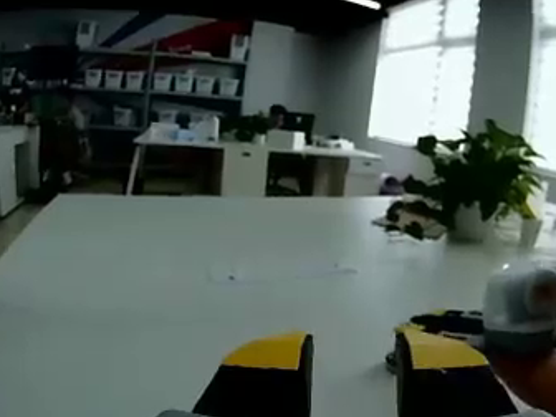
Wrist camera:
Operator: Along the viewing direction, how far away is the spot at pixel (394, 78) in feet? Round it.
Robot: 13 ft
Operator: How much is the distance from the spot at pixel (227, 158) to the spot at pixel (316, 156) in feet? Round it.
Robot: 3 ft
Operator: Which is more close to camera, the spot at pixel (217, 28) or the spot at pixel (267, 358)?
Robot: the spot at pixel (267, 358)
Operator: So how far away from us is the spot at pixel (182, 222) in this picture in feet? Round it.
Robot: 3 ft
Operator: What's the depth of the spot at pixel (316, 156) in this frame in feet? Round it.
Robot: 10 ft
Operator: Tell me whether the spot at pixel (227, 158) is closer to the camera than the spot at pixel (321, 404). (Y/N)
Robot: N
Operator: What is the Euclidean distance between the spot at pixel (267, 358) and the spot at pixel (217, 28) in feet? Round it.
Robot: 17 ft
